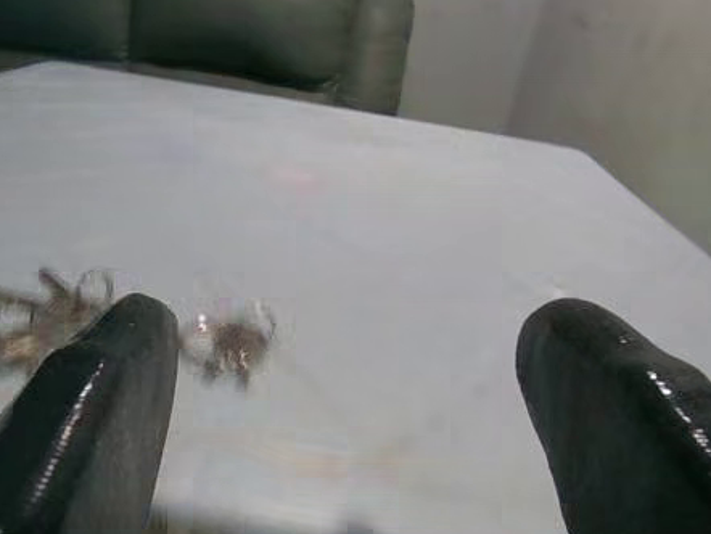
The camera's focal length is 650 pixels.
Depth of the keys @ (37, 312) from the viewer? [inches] 12.1
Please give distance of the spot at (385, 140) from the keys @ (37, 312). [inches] 24.2
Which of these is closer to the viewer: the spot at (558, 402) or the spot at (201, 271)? spot at (558, 402)
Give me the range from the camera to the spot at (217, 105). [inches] 34.2
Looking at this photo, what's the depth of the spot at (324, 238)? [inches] 18.6
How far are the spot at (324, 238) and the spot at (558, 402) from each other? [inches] 15.2
